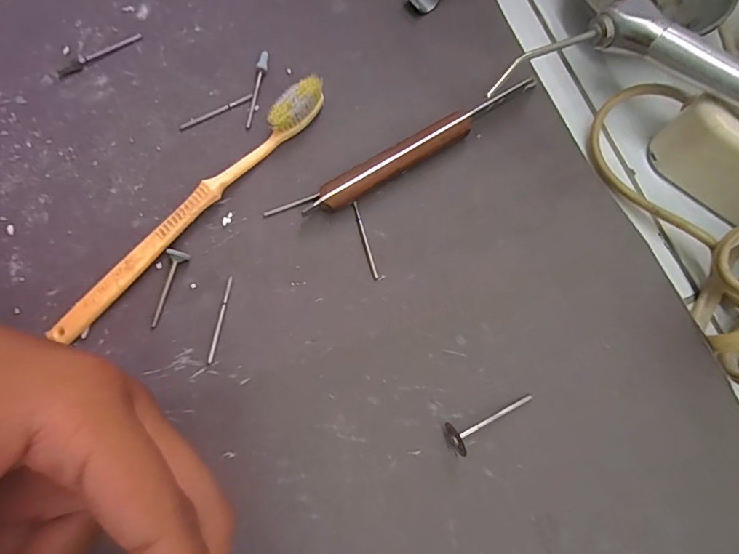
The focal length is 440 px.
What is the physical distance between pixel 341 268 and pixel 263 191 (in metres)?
0.061

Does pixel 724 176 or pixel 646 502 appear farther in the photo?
pixel 724 176

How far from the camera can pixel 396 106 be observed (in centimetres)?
25.2

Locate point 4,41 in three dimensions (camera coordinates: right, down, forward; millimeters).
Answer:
(-221, -143, 267)

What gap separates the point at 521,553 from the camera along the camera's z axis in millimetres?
190

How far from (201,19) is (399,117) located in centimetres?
13.8

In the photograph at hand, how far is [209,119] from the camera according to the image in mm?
249

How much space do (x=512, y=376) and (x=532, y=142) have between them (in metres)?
0.131

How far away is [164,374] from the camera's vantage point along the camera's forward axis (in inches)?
8.19

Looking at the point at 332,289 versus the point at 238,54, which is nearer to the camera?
the point at 332,289

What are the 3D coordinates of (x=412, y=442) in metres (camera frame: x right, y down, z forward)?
(0.020, 0.077, 0.204)

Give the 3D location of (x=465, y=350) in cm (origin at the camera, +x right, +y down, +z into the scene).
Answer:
(4.6, 3.6, 21.3)

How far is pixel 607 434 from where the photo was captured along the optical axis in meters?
0.203

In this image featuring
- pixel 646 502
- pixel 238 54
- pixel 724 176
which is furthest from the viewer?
pixel 238 54

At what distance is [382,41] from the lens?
0.264 meters

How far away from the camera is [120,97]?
0.834ft

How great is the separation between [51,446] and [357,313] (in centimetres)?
13.2

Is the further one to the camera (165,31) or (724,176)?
(165,31)

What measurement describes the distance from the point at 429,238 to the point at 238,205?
0.103m

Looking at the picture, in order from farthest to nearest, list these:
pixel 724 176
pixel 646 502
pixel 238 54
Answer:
pixel 238 54 > pixel 724 176 > pixel 646 502

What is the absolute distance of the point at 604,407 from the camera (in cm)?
20.6

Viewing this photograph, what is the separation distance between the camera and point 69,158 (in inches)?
9.55

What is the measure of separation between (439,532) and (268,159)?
0.667 feet
